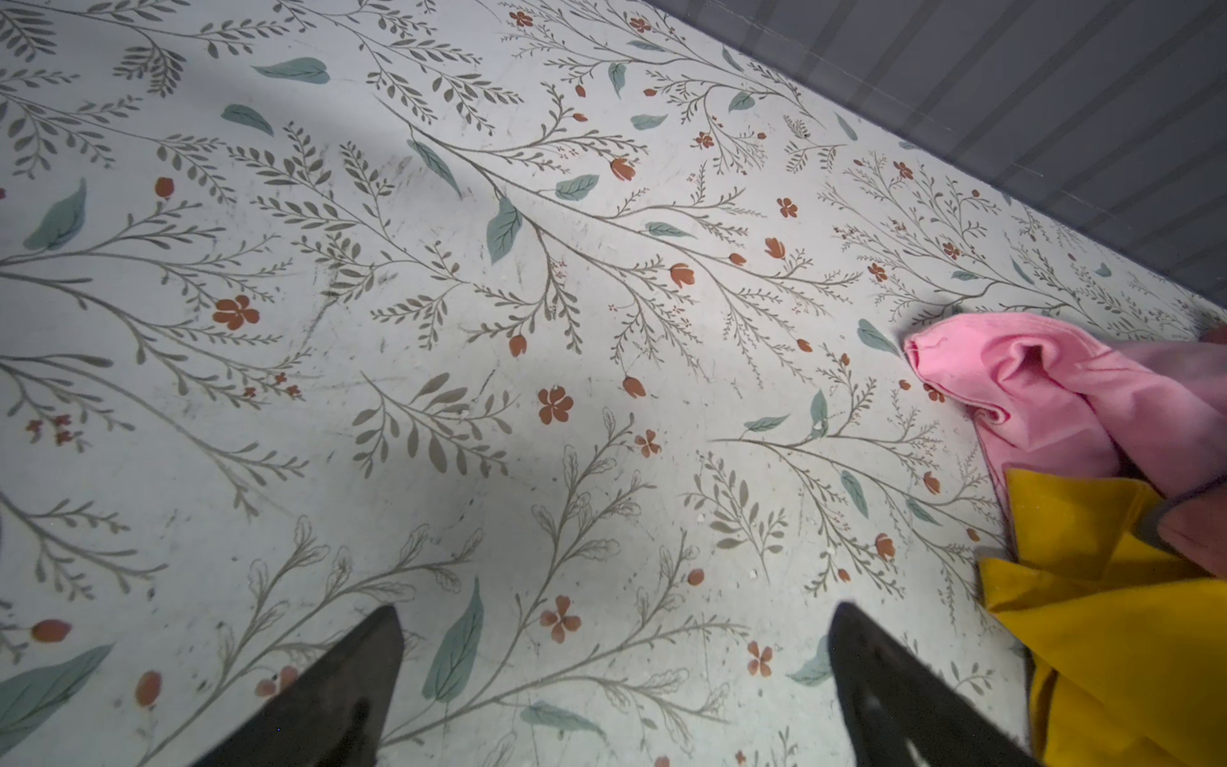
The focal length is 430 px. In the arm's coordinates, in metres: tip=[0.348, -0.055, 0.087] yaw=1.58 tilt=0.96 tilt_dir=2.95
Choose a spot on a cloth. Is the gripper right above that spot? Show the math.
Cloth: at (1118, 613)
Where the gripper would land: (554, 626)
Gap right in the image ≈ 0.242 m
Gap up in the image ≈ 0.001 m
Image right, in the arm's axes = (cos(yaw), sin(yaw)) = (cos(1.58), sin(1.58)) = (-0.009, 1.000)
Image up, in the arm's axes = (-sin(yaw), cos(yaw)) = (-1.000, -0.009)
Move = gap right * image right + gap up * image up = 0.242 * (-0.009, 1.000) + 0.001 * (-1.000, -0.009) = (-0.003, 0.242) m
Goal = tip + move = (0.348, -0.055) + (-0.003, 0.242) = (0.345, 0.187) m
Length of the move = sqrt((-0.003)^2 + 0.242^2) = 0.242 m
Lined up (within 0.02 m)? 0.242 >= 0.02, so no
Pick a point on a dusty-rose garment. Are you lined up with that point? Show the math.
Dusty-rose garment: at (1063, 395)
Where the gripper would land: (554, 626)
Gap right in the image ≈ 0.291 m
Gap up in the image ≈ 0.108 m
Image right, in the arm's axes = (cos(yaw), sin(yaw)) = (cos(1.58), sin(1.58)) = (-0.009, 1.000)
Image up, in the arm's axes = (-sin(yaw), cos(yaw)) = (-1.000, -0.009)
Move = gap right * image right + gap up * image up = 0.291 * (-0.009, 1.000) + 0.108 * (-1.000, -0.009) = (-0.111, 0.290) m
Goal = tip + move = (0.348, -0.055) + (-0.111, 0.290) = (0.237, 0.235) m
Length of the move = sqrt((-0.111)^2 + 0.290^2) = 0.311 m
Lined up (within 0.02 m)? 0.311 >= 0.02, so no
